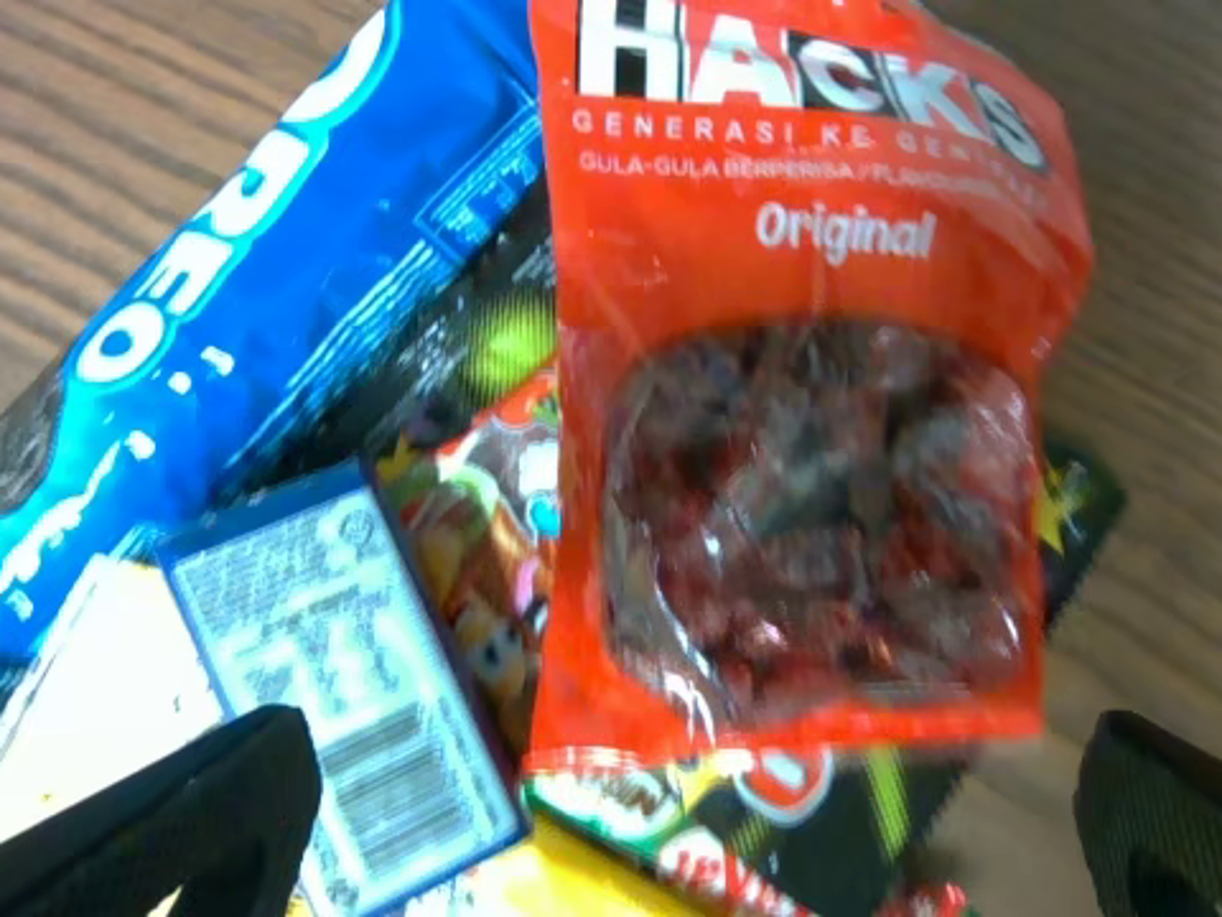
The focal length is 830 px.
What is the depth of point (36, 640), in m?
0.148
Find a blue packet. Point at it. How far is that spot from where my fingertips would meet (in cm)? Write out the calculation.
Where the fingertips would meet: pixel (681, 751), depth ≈ 9.5 cm
Blue packet: pixel (268, 301), depth ≈ 14.9 cm
Forward = object depth - fingertip depth = 14.9 - 9.5 = 5.4 cm
Right of the fingertips ≈ -7.5 cm
Down from the fingertips ≈ -6.2 cm
Straight-line distance = √(forward² + right² + down²) = √(5.4² + (-7.5)² + (-6.2)²) = 11.1 cm
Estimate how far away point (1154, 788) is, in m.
0.080
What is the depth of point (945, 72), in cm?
14.6
